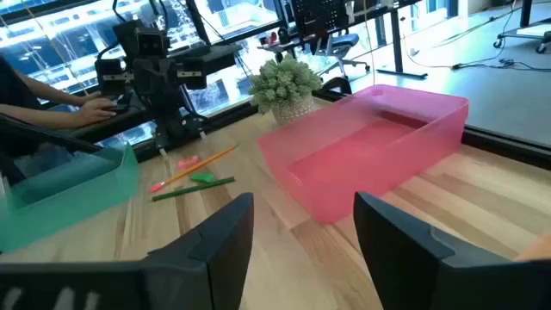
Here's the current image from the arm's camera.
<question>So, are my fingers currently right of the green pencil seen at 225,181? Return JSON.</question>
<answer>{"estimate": true}</answer>
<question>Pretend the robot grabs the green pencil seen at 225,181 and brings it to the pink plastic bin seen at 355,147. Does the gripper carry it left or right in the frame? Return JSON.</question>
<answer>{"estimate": "right"}</answer>
